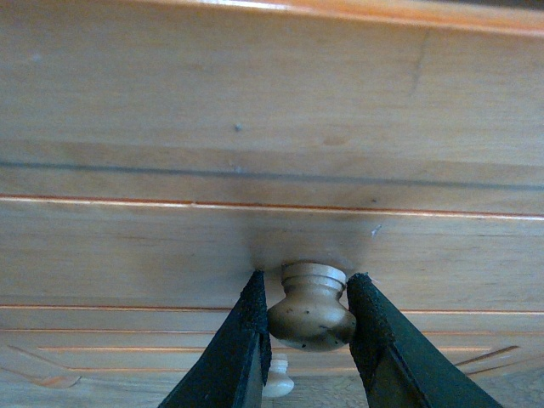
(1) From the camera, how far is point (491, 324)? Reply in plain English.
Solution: Depth: 143 millimetres.
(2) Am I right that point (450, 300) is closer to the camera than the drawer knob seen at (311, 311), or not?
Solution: no
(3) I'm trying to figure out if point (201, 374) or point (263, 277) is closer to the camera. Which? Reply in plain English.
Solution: Point (201, 374), by the look of it.
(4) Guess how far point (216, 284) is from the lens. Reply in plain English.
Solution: The camera is 100 millimetres from point (216, 284).
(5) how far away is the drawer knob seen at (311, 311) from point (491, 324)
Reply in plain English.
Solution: Around 107 millimetres, point to point.
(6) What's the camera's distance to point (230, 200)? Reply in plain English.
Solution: Looks like 65 millimetres.
